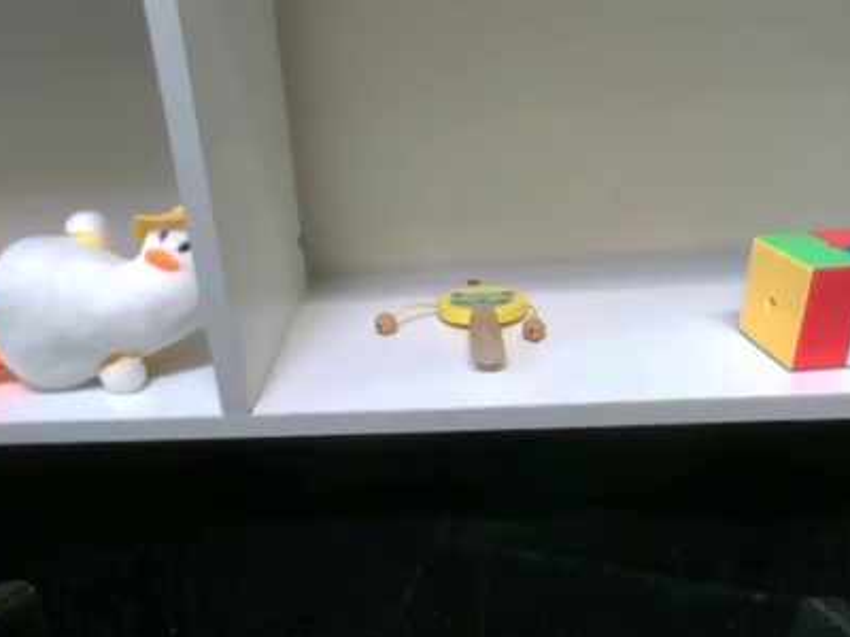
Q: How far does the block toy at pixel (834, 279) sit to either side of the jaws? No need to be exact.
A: 19 cm right, roughly.
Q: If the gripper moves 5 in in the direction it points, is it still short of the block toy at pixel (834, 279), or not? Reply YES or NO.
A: YES.
